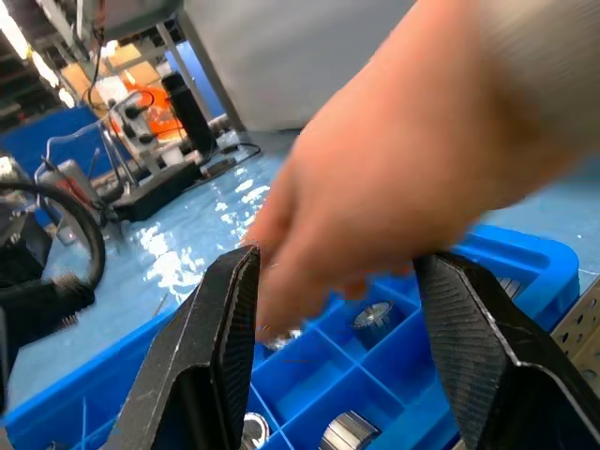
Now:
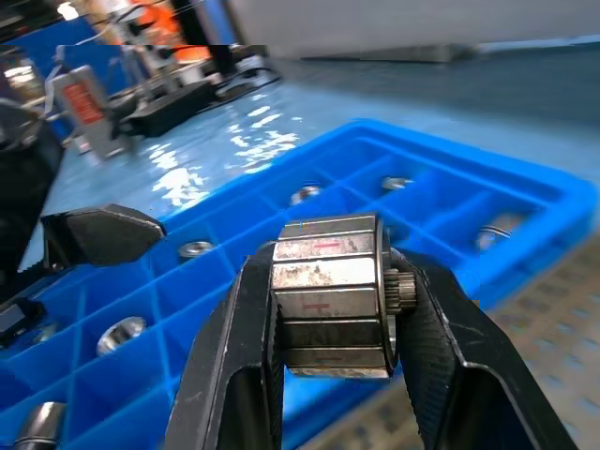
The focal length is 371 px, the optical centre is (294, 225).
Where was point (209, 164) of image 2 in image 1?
[201, 245]
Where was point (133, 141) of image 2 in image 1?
[121, 226]
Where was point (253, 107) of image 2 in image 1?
[237, 182]
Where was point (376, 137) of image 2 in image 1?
hidden
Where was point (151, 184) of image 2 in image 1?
[143, 271]
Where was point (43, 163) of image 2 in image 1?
[29, 259]
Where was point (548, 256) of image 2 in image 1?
[549, 322]
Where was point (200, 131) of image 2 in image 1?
[186, 211]
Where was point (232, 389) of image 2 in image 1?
on the gripper
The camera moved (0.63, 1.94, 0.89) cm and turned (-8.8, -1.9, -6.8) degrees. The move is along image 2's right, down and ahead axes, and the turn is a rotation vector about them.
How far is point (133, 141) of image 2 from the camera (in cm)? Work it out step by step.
Match in image 1: (121, 226)
Lens distortion: small
Corrected for the turn = (121, 226) rotated by (8.8, 1.9, 6.8) degrees = (138, 149)
Shift in y = 149 − 141 = 8 px, too small to triangulate
Estimated depth ≈ 84.4 cm
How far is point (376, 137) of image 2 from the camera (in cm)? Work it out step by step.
Match in image 1: hidden, so can't triangulate
Estimated depth ≈ 32.0 cm
